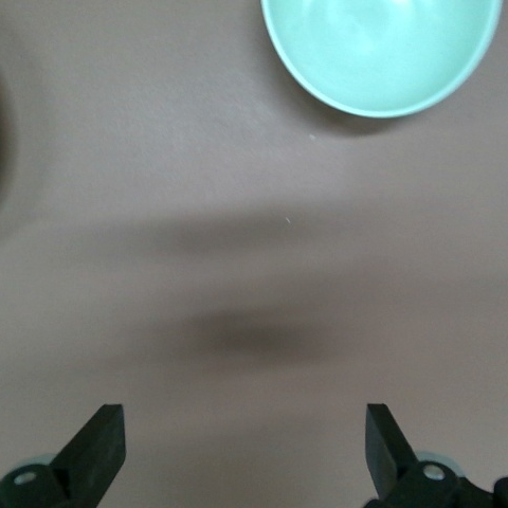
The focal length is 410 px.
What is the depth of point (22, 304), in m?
0.296
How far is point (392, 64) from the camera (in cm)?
26.6
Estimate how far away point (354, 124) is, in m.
0.286
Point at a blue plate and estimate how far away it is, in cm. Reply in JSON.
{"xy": [382, 58], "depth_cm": 26.8}
